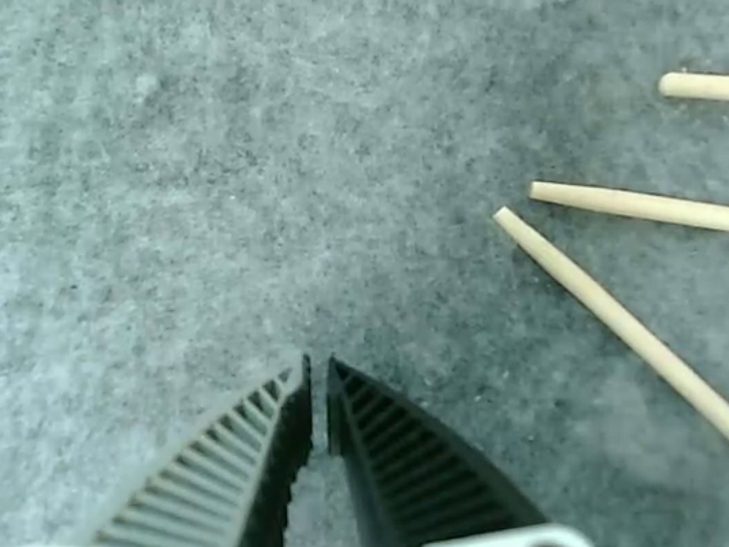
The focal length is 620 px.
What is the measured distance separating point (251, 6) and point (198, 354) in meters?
0.075

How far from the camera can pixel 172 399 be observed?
12.7 centimetres

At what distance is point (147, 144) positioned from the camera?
0.428 feet

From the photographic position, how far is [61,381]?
0.126 meters

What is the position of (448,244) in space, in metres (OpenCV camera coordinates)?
(0.018, -0.006, 0.133)

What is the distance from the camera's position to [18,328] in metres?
0.126

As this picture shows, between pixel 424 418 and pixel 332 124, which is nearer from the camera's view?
pixel 424 418

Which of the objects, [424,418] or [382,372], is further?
[382,372]

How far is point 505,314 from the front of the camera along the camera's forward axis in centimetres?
13.3

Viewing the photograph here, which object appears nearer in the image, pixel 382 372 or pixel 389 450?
pixel 389 450

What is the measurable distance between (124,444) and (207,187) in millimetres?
55

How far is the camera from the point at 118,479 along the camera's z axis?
0.412ft

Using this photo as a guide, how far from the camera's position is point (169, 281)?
0.423 ft

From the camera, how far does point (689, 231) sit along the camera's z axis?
13.6 cm

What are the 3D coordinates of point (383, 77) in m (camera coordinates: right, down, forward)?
(0.004, -0.042, 0.134)

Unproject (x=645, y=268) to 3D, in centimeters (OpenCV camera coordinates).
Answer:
(6.0, -0.1, 13.6)

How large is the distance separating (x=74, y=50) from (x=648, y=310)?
0.134m

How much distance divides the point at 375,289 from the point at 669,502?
0.075 meters

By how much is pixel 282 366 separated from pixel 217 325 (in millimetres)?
19

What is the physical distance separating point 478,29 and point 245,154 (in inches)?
2.27

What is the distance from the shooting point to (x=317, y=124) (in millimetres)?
133
